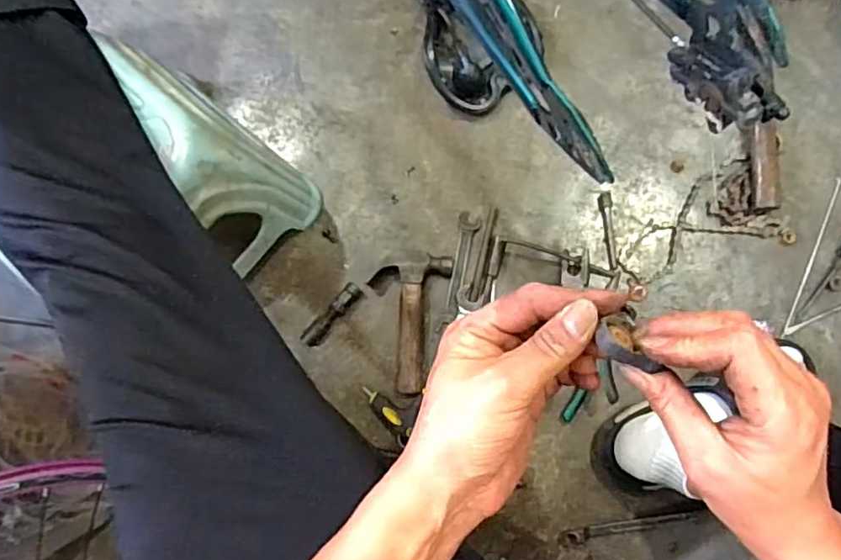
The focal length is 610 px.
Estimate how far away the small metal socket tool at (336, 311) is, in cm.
76.3
